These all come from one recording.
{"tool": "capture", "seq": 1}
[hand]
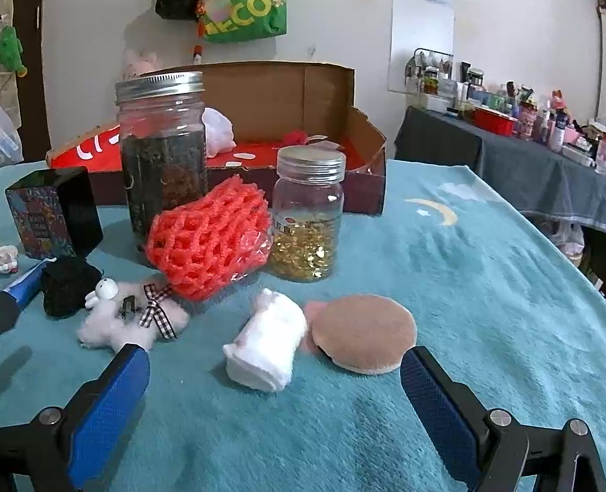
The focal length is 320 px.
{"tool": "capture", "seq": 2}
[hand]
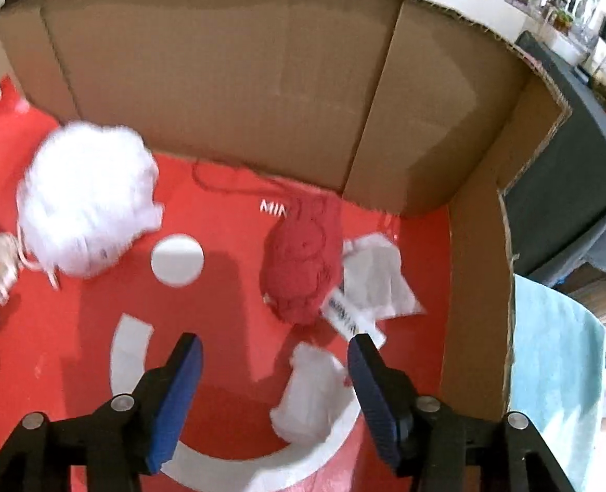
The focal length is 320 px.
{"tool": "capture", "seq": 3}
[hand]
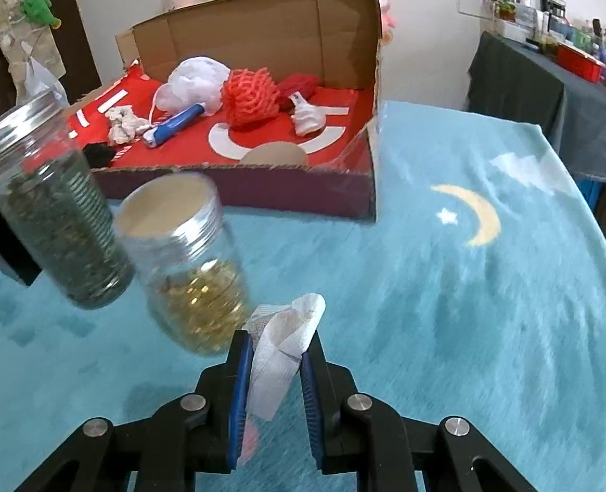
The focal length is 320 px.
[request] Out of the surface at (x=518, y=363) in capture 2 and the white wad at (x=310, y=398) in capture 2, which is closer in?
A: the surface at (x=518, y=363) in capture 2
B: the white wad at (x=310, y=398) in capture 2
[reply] B
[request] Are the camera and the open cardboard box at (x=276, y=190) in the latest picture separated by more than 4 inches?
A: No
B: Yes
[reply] B
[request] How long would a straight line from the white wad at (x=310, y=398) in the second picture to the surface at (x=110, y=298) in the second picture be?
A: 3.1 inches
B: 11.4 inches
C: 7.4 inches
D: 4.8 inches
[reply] D
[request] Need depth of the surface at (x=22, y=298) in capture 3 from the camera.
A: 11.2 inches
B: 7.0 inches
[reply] B
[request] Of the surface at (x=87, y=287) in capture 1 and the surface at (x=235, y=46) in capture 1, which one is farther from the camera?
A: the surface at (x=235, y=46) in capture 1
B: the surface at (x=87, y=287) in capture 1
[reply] A
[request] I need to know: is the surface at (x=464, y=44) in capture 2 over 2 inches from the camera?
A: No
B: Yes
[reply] B
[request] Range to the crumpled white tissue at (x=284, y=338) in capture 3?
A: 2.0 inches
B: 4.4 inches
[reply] B
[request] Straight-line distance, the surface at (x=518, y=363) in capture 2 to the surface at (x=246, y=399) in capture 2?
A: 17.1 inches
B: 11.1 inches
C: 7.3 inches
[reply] C
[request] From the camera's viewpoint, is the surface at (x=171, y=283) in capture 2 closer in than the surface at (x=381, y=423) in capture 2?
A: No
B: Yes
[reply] A
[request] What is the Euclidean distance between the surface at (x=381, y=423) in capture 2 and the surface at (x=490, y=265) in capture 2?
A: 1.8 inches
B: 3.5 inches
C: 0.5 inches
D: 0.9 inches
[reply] B
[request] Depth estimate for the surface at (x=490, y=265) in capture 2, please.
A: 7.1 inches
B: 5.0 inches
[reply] B
